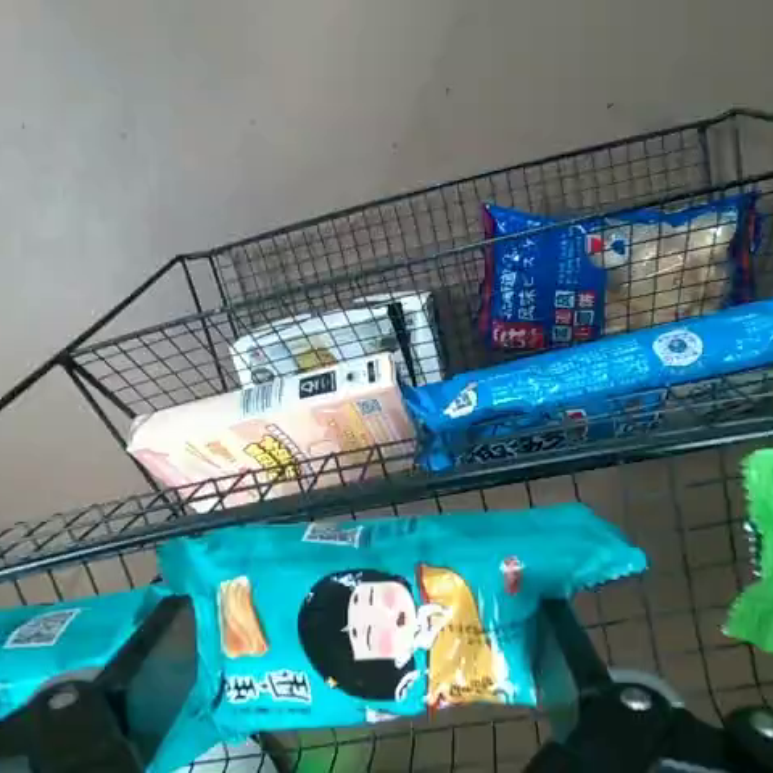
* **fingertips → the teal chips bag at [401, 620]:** 0.6 in
